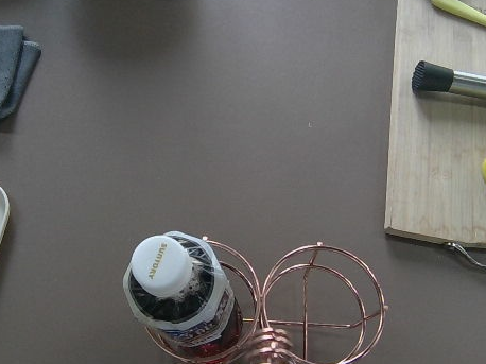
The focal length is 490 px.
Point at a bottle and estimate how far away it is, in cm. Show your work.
Pixel: (176, 284)
Edge pixels: (137, 318), (224, 275)
Size in pixels = sqrt((224 - 137)^2 + (318 - 275)^2) = 97 px
Real size: about 5.8 cm
Distance from the camera = focal length * real size / size in pixels = 490 * 5.8 / 97 = 29.3 cm
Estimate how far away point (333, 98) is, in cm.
56.0
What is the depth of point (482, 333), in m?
0.474
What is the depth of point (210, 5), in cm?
59.8
